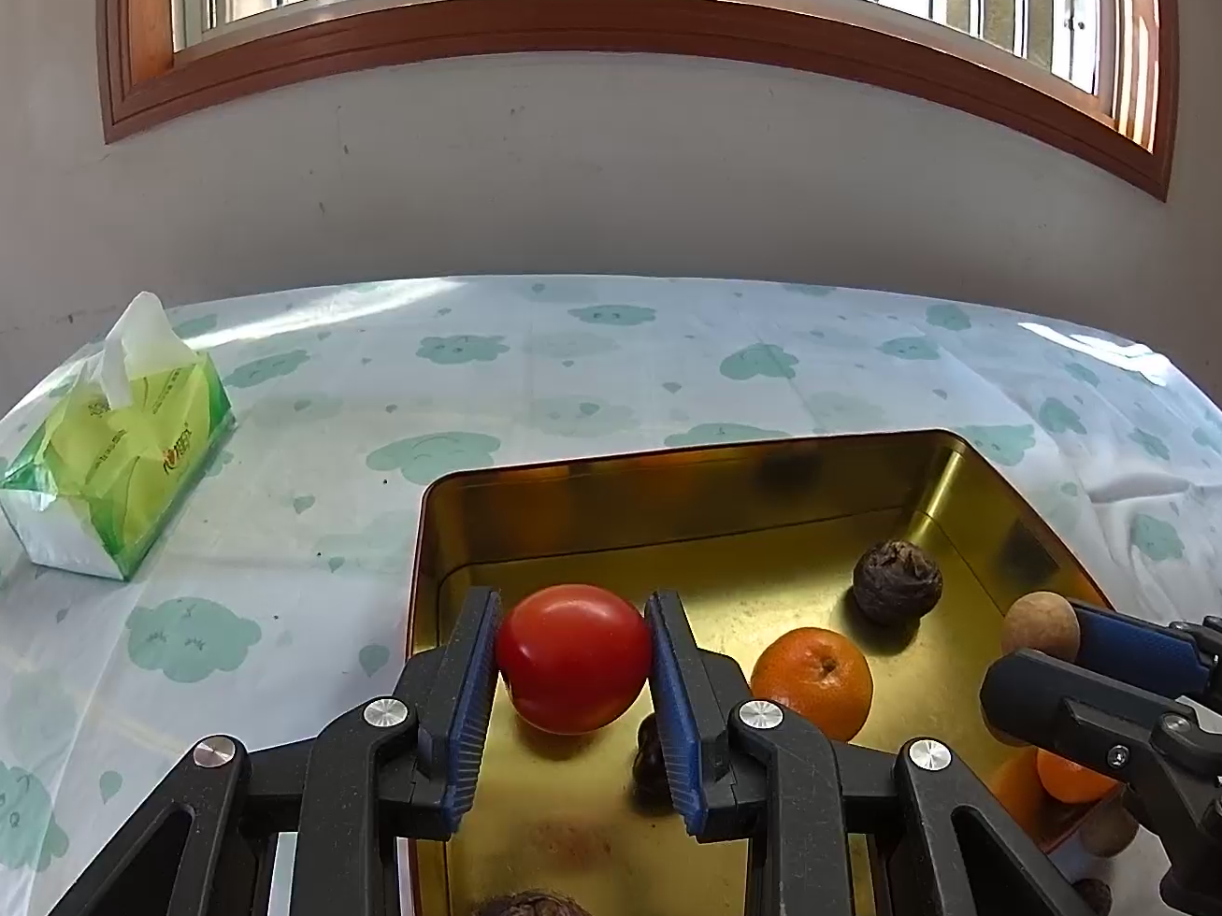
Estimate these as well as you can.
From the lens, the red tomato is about 10.0 centimetres away.
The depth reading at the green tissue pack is 19.1 centimetres.
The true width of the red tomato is 2.9 centimetres.
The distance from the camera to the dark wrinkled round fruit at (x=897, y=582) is 19.0 centimetres.
